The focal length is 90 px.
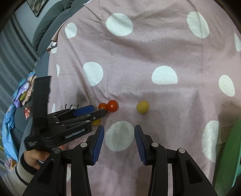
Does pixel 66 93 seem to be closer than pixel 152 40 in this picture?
No

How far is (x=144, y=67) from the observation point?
224 millimetres

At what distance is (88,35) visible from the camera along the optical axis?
215mm

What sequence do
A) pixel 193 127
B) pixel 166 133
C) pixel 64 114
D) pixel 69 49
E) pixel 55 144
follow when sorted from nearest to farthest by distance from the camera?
pixel 55 144 → pixel 193 127 → pixel 166 133 → pixel 64 114 → pixel 69 49

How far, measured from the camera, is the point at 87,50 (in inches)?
9.29

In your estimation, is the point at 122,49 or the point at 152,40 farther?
the point at 122,49

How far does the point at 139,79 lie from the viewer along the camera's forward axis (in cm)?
22.3

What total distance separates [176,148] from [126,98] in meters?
0.158

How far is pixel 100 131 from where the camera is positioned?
0.099 m

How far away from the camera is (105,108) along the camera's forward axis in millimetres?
241

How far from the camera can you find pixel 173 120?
153 millimetres

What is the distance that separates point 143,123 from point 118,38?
21.3cm

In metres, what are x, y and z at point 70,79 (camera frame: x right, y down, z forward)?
(-0.161, -0.078, 0.265)

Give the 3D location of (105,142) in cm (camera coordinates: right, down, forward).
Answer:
(-3.2, 8.9, 19.4)

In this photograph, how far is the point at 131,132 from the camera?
18.5 centimetres

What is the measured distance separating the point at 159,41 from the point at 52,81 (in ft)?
1.456

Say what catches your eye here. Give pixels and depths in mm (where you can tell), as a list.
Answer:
- green bowl [229,150]
- tomatoes [112,105]: 230 mm

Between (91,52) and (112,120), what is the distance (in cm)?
20.2
